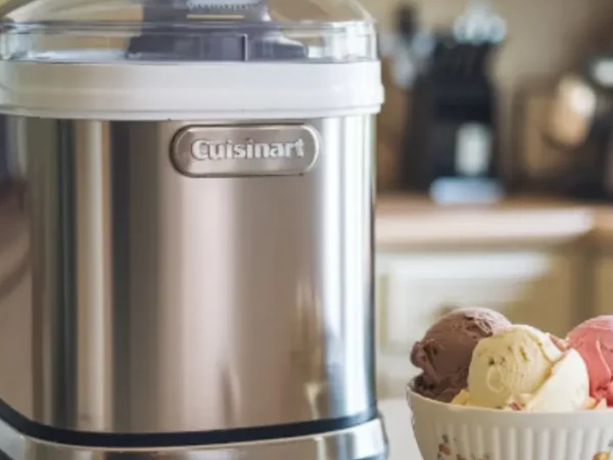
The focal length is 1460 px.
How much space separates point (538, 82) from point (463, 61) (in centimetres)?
33

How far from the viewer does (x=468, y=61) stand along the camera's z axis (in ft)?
9.71

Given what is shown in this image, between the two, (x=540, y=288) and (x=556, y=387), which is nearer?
(x=556, y=387)

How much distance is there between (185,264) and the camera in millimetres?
1041

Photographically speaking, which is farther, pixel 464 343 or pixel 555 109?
pixel 555 109

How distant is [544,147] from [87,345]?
2218 millimetres

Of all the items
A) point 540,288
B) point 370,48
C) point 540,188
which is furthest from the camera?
point 540,188

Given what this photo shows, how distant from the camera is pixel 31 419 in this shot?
110 centimetres

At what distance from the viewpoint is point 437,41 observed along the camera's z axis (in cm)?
299

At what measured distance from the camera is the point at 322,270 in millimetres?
1083

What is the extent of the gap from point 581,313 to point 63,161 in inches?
70.2

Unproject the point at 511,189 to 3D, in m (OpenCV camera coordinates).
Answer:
(0.44, -0.09, 3.16)

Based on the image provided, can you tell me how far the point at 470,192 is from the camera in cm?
293

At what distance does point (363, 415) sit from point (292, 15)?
1.02 feet

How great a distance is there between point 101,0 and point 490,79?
192cm

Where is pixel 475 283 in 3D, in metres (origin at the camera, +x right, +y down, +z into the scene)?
(0.30, 0.10, 2.60)

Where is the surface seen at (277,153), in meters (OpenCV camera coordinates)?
(-0.02, -0.05, 1.06)

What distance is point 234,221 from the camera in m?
1.05

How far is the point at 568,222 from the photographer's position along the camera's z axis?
8.70ft

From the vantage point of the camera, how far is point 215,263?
1047 mm

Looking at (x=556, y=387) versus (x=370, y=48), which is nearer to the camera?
(x=556, y=387)

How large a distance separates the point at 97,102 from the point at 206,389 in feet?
0.72

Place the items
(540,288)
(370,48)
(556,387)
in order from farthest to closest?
(540,288), (370,48), (556,387)
